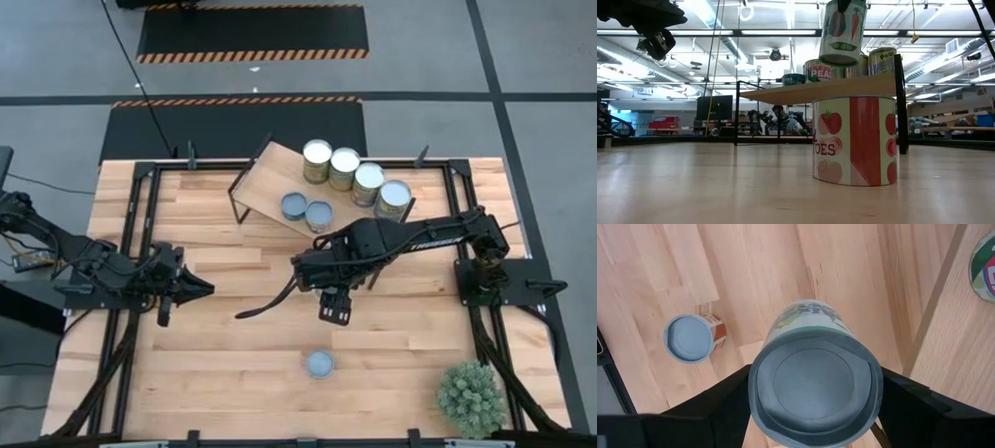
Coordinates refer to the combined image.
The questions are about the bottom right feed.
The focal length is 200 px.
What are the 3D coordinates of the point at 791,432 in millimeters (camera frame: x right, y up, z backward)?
(-2, -48, -102)

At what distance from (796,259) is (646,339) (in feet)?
0.867

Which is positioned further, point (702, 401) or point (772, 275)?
point (772, 275)

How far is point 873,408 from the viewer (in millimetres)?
93

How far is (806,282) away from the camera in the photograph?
0.304 m

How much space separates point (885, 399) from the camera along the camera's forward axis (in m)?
0.088

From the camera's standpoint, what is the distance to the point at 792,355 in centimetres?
9.6

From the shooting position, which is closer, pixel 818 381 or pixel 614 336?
pixel 818 381

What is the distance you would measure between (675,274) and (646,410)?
0.230 metres

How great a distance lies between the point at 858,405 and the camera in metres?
0.099

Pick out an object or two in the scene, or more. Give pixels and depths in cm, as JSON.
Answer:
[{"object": "can", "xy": [811, 389], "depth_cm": 10.0}]

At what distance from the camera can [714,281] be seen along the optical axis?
0.301 metres

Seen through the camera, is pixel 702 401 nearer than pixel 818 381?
Yes

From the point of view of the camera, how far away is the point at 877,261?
30.1cm

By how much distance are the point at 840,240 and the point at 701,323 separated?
0.227 meters

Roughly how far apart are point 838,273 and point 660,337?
0.961ft

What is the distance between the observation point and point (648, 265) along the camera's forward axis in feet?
0.967

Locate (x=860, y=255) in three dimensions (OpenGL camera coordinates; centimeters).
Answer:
(9.7, 12.3, -29.9)
